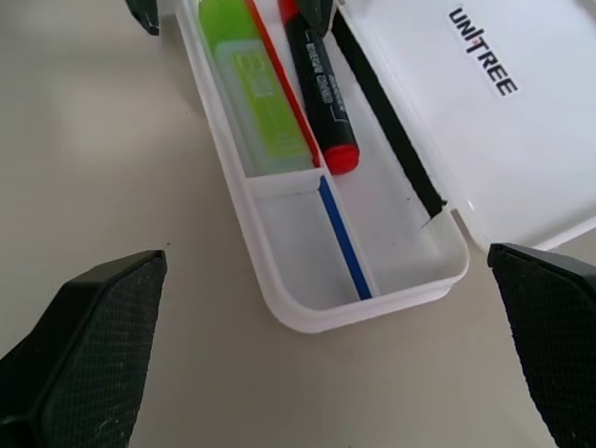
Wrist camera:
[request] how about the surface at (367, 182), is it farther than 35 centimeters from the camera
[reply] No.
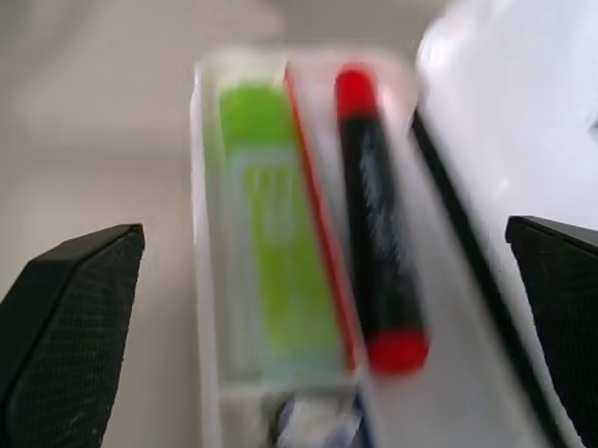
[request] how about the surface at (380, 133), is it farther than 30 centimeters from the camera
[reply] No.
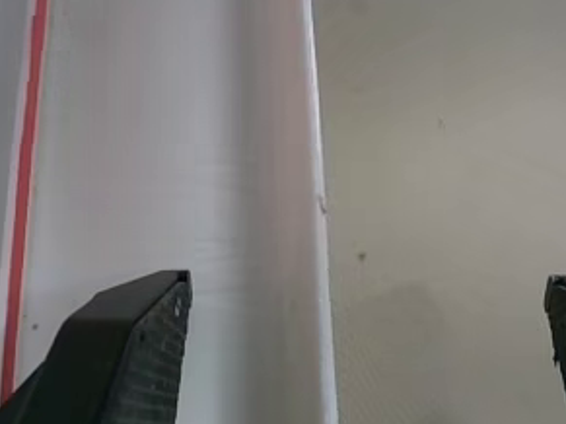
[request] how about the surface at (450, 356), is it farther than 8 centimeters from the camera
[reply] Yes.
